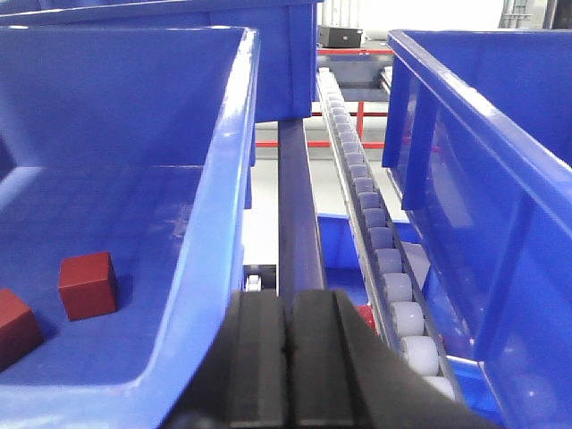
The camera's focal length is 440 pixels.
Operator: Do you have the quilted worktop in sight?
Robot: No.
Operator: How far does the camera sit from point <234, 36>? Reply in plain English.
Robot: About 49.7 centimeters.
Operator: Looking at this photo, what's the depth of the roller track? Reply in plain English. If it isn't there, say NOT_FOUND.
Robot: About 45.9 centimeters from the camera.
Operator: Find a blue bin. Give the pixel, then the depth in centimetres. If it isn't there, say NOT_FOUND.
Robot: <210, 224>, 16.3 centimeters
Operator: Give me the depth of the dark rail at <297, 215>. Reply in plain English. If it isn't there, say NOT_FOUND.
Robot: The dark rail at <297, 215> sits about 44.6 centimeters away.
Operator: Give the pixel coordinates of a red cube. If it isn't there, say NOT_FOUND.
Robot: <88, 284>
